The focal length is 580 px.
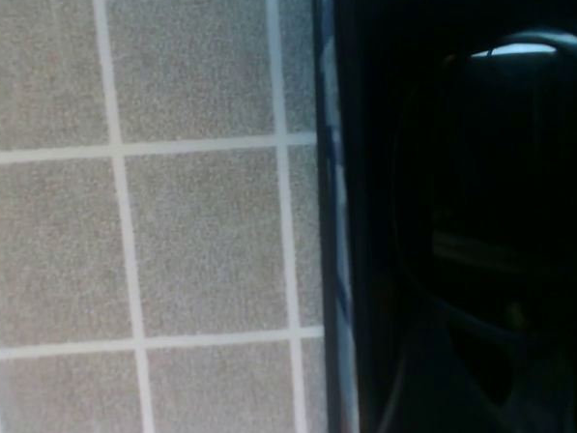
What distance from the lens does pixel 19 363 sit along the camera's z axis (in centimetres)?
15.0

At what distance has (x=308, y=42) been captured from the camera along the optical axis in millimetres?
138

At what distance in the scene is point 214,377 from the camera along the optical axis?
0.15 metres

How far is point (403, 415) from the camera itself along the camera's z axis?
0.230 ft

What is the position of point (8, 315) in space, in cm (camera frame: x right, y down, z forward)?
(-7.1, 2.5, 14.8)

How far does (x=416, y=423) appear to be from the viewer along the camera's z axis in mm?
68

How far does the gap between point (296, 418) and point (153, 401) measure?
0.123 feet

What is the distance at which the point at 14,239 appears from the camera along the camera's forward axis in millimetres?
145

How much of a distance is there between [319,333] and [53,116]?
0.08 meters

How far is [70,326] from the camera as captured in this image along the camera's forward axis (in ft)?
0.49

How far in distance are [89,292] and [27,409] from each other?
0.04 m

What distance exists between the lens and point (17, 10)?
0.14 metres

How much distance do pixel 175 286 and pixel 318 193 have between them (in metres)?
0.04

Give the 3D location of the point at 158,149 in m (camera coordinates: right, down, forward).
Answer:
(-0.032, -0.016, 0.142)
